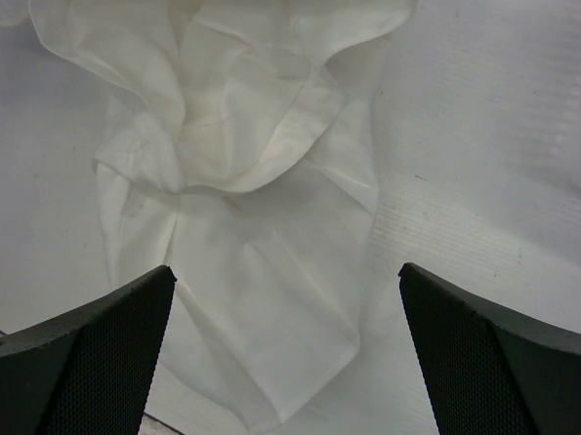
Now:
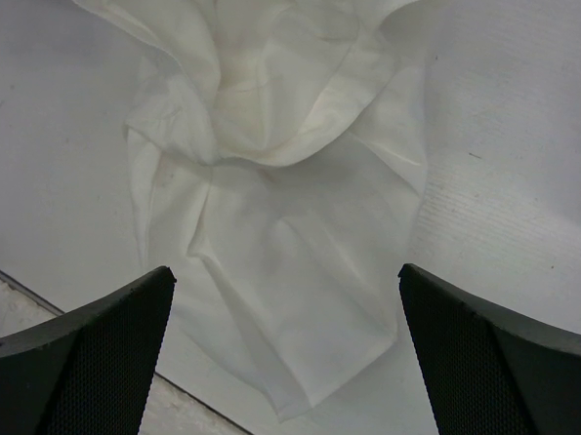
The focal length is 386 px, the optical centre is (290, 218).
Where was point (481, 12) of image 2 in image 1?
[417, 52]
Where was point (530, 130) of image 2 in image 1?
[466, 153]
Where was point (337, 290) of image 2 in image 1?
[302, 307]
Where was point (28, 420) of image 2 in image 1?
on the gripper
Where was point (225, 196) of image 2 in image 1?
[192, 223]
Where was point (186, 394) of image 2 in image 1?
[158, 422]
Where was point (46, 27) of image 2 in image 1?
[14, 69]
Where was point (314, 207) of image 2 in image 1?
[278, 230]
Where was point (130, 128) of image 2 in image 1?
[99, 162]
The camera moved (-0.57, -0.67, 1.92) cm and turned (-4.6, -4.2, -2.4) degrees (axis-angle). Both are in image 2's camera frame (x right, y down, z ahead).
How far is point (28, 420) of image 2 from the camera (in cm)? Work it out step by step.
In image 1: it moves with the camera, so can't triangulate
Depth by eye ~ 6.7 cm
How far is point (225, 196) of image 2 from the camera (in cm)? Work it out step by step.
In image 1: (192, 223)
Lens distortion: small
With the camera's turn undone = (192, 223) rotated by (4.6, 4.2, 2.4) degrees = (222, 189)
Parallax in y = 189 - 196 = -7 px, too small to triangulate
Depth by eye ~ 29.2 cm
